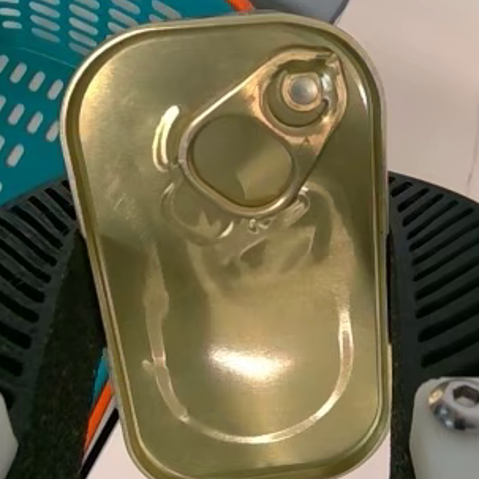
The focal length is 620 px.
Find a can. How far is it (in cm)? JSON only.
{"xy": [222, 136], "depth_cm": 10.7}
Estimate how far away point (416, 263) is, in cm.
10.4
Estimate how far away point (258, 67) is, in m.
0.105
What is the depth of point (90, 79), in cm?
10.4
